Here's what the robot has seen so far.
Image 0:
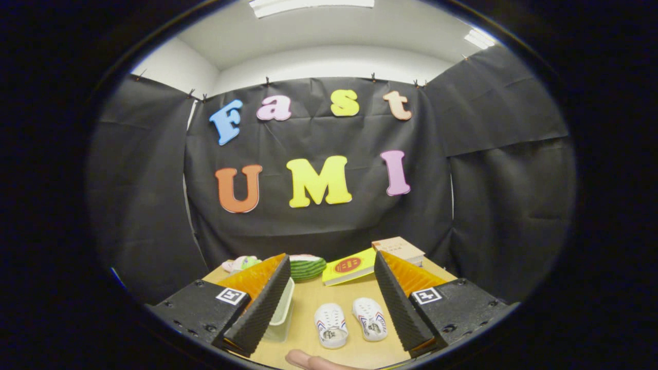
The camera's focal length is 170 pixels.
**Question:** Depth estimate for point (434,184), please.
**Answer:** 953 millimeters.

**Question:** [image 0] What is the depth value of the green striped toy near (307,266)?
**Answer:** 633 millimeters.

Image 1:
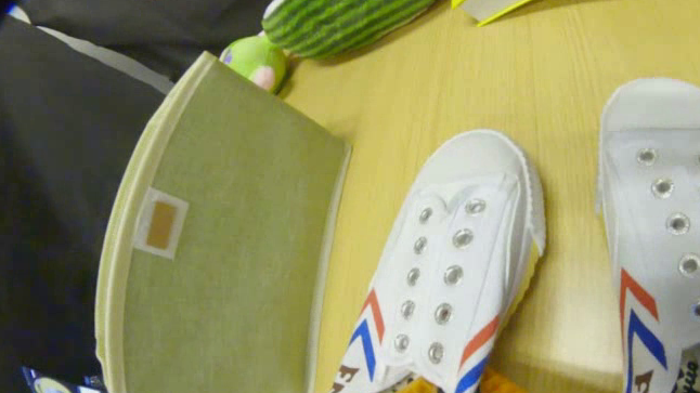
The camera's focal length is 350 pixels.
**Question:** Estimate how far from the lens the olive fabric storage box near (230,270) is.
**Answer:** 228 millimeters.

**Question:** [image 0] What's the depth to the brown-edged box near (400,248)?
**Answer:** 710 millimeters.

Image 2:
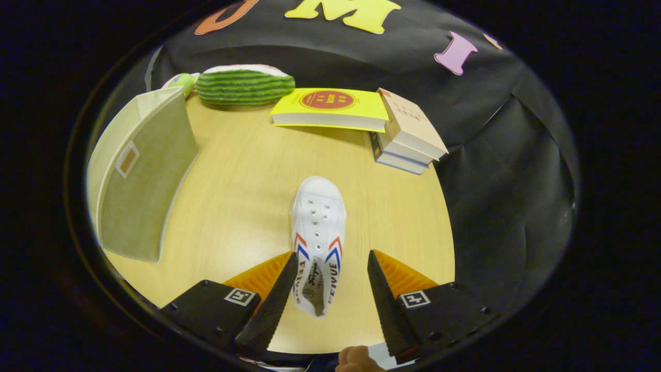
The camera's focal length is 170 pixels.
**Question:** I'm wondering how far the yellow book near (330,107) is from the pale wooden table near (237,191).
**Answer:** 288 millimeters.

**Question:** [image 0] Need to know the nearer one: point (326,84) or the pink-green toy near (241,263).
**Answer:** The pink-green toy near (241,263).

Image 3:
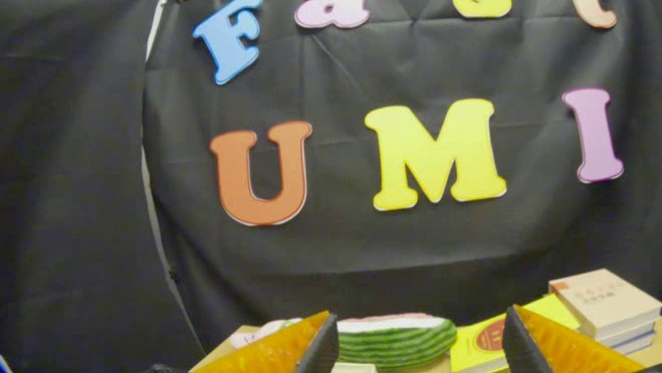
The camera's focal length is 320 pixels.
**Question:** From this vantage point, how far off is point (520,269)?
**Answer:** 744 millimeters.

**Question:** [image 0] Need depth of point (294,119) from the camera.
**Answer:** 953 millimeters.

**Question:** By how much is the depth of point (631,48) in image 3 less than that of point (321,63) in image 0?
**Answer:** 459 millimeters.

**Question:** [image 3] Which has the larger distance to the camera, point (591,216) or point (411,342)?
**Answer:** Point (591,216).

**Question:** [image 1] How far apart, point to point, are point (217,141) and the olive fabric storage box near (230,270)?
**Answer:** 100 millimeters.

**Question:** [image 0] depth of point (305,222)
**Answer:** 916 millimeters.

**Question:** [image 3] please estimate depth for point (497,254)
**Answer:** 753 millimeters.

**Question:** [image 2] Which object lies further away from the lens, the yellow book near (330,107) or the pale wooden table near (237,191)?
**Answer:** The yellow book.

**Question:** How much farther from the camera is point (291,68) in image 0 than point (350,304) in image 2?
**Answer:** 813 millimeters.

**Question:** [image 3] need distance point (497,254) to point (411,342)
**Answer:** 385 millimeters.

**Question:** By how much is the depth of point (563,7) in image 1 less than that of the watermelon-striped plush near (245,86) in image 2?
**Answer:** 42 millimeters.

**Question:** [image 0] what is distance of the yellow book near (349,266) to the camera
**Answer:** 665 millimeters.

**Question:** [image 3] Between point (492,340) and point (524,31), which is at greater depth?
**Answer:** Point (524,31).

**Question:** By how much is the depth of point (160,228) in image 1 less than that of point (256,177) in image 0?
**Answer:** 712 millimeters.

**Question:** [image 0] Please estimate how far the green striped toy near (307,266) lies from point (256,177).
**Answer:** 639 millimeters.

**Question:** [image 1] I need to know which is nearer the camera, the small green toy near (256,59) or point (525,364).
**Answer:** Point (525,364).

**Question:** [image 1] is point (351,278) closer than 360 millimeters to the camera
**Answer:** Yes.

